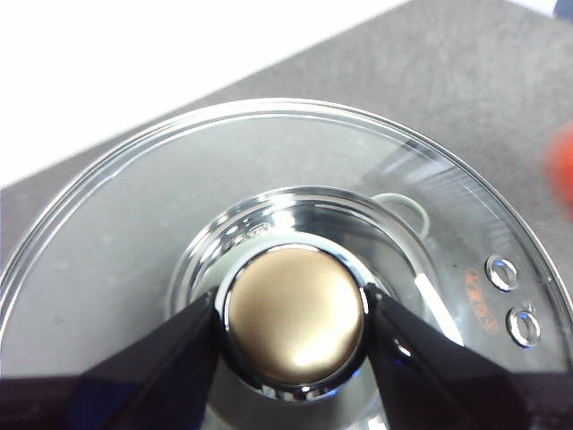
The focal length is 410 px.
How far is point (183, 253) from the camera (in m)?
0.18
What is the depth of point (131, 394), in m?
0.07
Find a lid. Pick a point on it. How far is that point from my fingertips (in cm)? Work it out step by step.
Where the fingertips would meet: at (292, 297), depth ≈ 13.3 cm
Lid: at (128, 245), depth ≈ 17.6 cm
Forward = object depth - fingertip depth = 17.6 - 13.3 = 4.3 cm
Right of the fingertips ≈ -7.1 cm
Down from the fingertips ≈ -1.4 cm
Total distance = √(forward² + right² + down²) = √(4.3² + (-7.1)² + (-1.4)²) = 8.4 cm
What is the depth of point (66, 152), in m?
0.68
